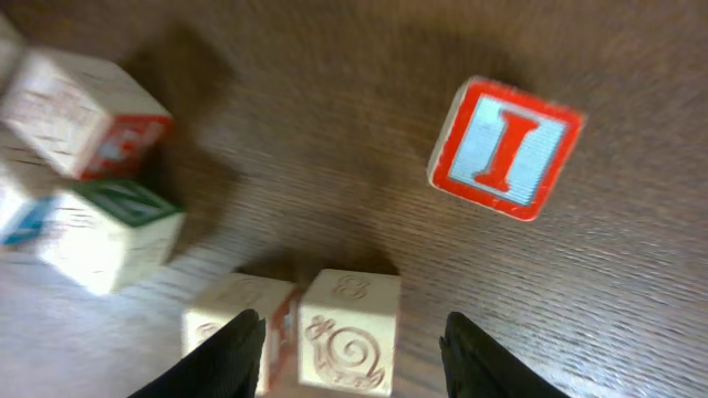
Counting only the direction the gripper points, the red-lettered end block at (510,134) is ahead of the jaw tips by 1.7 cm.
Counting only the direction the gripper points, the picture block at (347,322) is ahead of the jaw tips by 1.2 cm.
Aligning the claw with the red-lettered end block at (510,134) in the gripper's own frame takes 4.0 cm to the right and 4.8 cm up.
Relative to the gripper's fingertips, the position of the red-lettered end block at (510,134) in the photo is higher.
